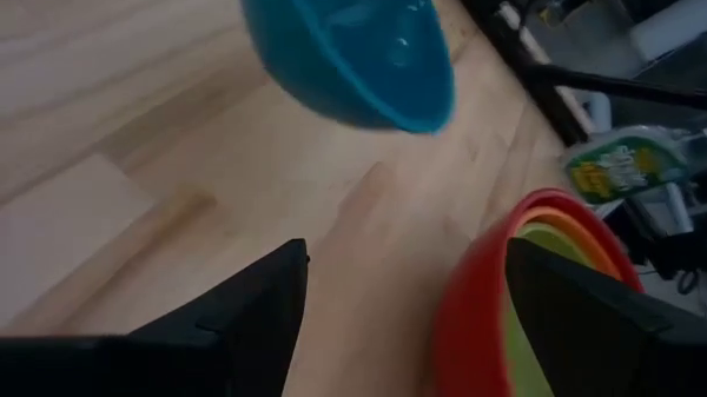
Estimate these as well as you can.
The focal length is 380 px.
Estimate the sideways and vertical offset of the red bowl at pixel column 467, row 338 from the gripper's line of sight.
right: 44 millimeters, then down: 110 millimeters
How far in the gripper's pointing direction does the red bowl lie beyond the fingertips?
91 millimeters
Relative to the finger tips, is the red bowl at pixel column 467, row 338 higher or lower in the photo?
lower
